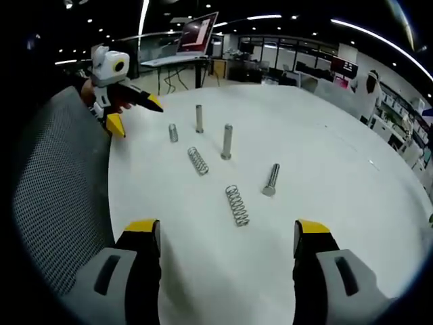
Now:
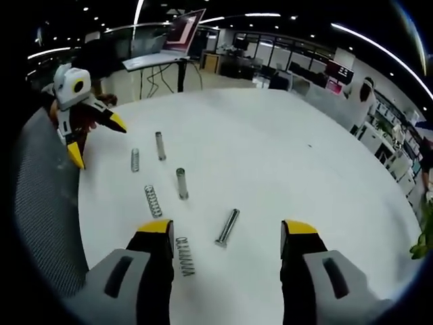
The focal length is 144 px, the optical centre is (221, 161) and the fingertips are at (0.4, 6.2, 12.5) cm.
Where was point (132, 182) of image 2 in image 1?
[171, 151]
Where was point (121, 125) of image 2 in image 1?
[158, 105]
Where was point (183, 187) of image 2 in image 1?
[227, 147]
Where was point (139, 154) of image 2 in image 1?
[176, 128]
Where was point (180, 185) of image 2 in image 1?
[226, 143]
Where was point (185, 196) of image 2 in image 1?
[228, 156]
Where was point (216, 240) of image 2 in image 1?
[265, 186]
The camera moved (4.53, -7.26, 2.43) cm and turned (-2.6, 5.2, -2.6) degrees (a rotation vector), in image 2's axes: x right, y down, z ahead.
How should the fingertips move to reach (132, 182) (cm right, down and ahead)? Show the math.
Same point in image 1: (171, 151)
Lens distortion: too large to triangulate
Depth by eye ≈ 21.3 cm
Right of the camera ≈ -15.6 cm
Down from the camera ≈ 3.7 cm
From the fingertips = (right, down, depth) - fingertips = (-15.6, 3.7, 21.3) - (0.4, 6.2, 12.5) = (-16.0, -2.5, 8.8) cm
Is that point where the fingertips would close? no
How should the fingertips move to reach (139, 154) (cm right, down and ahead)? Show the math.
Same point in image 1: (176, 128)
Lens distortion: significant, but it mostly cancels in the depth
Corrected for the turn = (176, 128) rotated by (2.6, -5.2, 2.6) degrees = (162, 117)
Disparity in y = 117 - 154 = -37 px
Pixels from centre = 117 - 161 = -44 px
Depth = (focal length × move down - pixels from centre × move ahead) / disparity = (144 × (-7.26) - (-44) × 2.43) / (-37) = (-1045.44 - (-106.92)) / (-37) = -938.52 / (-37) = 25.4 cm
Right of the camera ≈ -16.4 cm
Down from the camera ≈ -1.4 cm
From the fingertips = (right, down, depth) - fingertips = (-16.4, -1.4, 25.4) - (0.4, 6.2, 12.5) = (-16.8, -7.6, 12.9) cm
Is that point where the fingertips would close? no
